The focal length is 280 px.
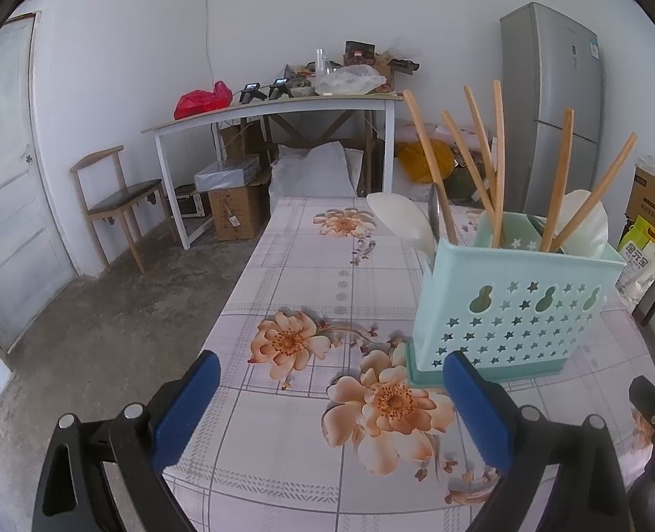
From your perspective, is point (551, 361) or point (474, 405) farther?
point (551, 361)

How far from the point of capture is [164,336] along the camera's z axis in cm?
86.9

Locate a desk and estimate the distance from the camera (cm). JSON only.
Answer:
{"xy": [283, 106], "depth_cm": 89.3}

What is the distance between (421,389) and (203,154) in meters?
2.426

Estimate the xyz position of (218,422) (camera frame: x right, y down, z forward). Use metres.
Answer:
(-0.091, 0.129, 0.189)

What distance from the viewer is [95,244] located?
1172mm

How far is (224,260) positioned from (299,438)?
3.971 ft

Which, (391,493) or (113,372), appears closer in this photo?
(391,493)

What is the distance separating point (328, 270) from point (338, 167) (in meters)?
1.247

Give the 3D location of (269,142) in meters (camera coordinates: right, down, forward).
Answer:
(-0.438, -0.934, 1.910)

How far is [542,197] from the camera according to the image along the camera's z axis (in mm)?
1368

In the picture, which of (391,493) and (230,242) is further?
(230,242)

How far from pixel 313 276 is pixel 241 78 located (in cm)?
232.9

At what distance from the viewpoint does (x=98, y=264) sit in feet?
4.047

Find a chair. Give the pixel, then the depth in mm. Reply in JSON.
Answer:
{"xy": [117, 197], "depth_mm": 1144}

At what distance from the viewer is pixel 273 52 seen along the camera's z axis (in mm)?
1703

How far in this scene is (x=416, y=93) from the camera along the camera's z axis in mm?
1700

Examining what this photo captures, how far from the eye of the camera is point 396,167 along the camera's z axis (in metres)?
1.632

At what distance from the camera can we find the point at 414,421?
187mm
